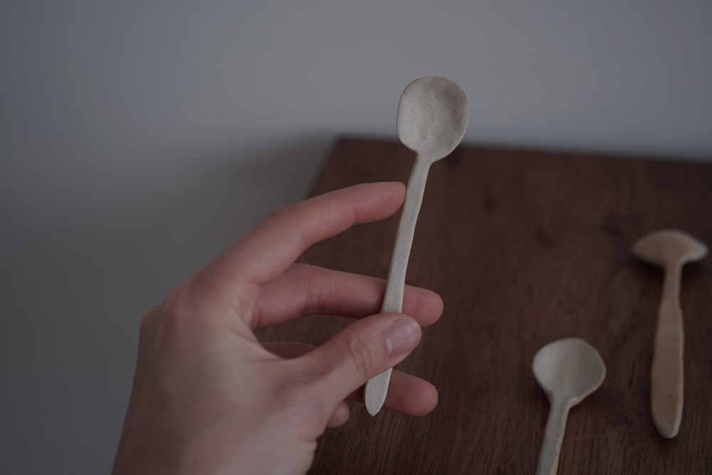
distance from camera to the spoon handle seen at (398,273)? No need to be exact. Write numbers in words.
Three hundred forty-four millimetres
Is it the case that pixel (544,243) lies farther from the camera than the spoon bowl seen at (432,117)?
Yes
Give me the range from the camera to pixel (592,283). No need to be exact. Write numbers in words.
Four hundred twenty-four millimetres
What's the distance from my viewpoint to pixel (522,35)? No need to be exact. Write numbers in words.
Four hundred sixty-six millimetres
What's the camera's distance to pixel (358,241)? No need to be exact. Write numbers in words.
Four hundred fifty-six millimetres
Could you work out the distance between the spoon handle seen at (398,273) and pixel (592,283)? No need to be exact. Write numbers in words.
One hundred twenty-four millimetres
